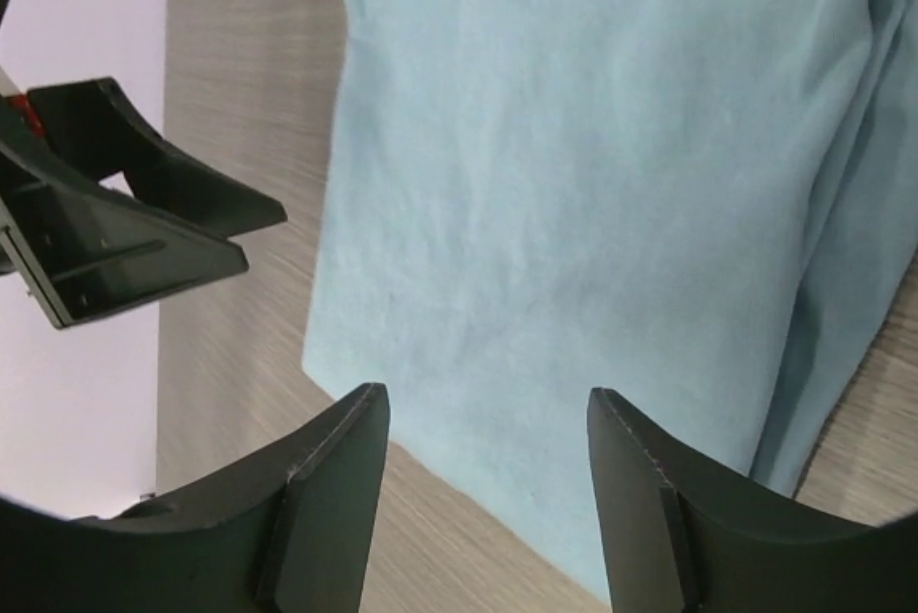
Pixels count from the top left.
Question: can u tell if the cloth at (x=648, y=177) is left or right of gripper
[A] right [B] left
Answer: [A] right

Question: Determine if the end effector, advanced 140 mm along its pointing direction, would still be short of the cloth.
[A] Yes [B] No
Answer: [B] No

